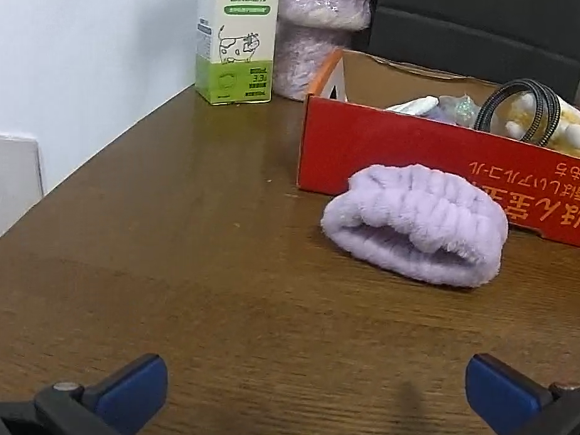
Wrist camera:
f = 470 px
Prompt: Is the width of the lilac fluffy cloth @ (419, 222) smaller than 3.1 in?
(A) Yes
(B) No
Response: A

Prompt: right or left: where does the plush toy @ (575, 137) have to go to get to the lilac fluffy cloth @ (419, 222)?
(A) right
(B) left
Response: B

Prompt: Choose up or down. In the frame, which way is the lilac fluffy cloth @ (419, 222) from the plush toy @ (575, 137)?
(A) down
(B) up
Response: A

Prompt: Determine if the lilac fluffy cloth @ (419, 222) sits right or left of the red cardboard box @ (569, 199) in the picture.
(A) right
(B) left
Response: B

